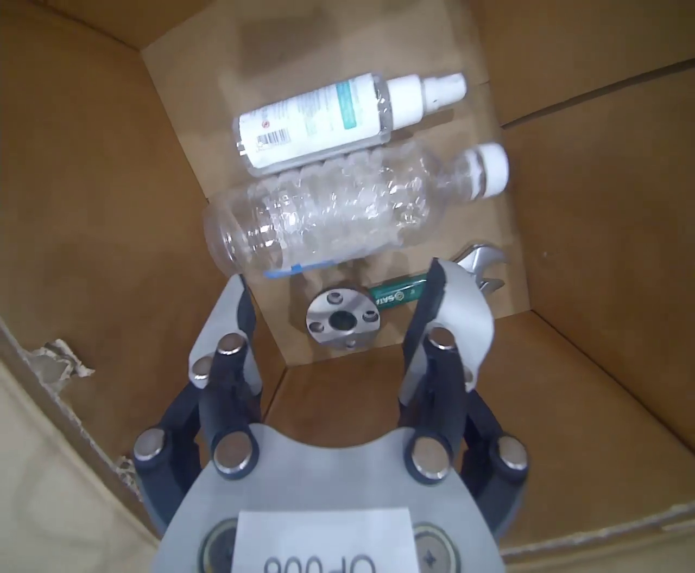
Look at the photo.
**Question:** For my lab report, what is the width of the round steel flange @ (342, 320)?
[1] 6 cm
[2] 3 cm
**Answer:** 1

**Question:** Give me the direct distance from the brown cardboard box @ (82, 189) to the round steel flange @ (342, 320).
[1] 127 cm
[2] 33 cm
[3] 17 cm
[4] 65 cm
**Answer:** 3

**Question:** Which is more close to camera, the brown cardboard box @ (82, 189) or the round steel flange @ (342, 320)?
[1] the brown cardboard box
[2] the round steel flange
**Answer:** 1

